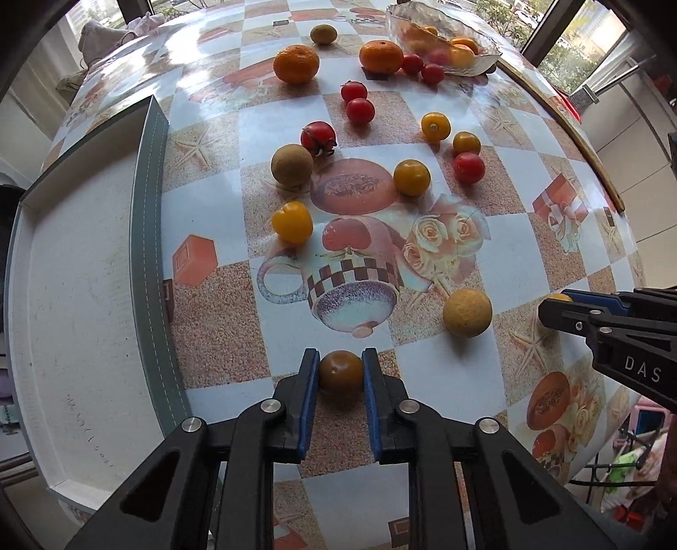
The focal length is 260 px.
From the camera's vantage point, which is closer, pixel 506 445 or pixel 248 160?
pixel 506 445

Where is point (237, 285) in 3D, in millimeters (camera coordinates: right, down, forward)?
(-57, -2, 135)

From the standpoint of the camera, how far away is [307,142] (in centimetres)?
13.9

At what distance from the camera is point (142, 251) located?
0.356 feet

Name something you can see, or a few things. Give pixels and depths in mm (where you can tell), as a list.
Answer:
- brown tomato (341, 375): 112 mm
- tray (85, 296)

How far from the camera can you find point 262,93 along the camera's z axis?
16.3 cm

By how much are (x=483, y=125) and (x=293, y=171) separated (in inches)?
7.11

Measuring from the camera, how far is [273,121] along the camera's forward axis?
15.7 cm

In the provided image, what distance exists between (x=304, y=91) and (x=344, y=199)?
0.113m

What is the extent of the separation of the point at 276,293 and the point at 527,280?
16.6cm

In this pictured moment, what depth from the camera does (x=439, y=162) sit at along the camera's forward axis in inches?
6.34

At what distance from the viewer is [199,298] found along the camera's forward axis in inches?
5.19

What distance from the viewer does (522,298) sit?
0.484 ft

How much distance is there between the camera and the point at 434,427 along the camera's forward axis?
0.224ft

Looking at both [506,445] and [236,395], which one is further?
[236,395]

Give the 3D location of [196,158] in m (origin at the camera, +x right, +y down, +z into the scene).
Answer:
(-0.103, -0.092, 0.148)

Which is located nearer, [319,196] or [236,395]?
[236,395]

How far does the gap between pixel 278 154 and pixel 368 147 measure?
0.064 m
